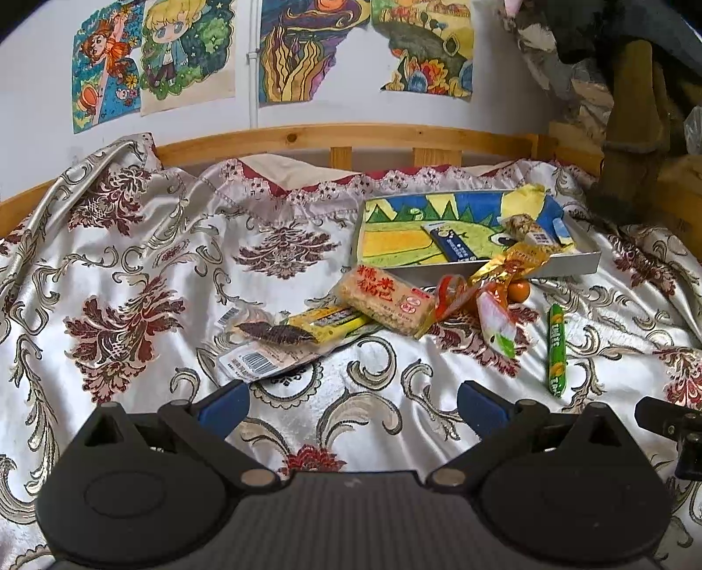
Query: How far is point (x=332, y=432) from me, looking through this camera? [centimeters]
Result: Depth: 21.2 centimeters.
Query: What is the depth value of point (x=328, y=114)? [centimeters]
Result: Maybe 66.1 centimeters.
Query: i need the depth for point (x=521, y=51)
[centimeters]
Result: Somewhere near 53.9 centimeters.
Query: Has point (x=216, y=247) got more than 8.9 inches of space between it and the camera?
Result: Yes.
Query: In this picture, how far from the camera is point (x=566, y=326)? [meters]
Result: 0.305 meters, roughly.
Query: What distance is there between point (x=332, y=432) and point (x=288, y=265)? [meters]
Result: Looks like 0.304 meters.
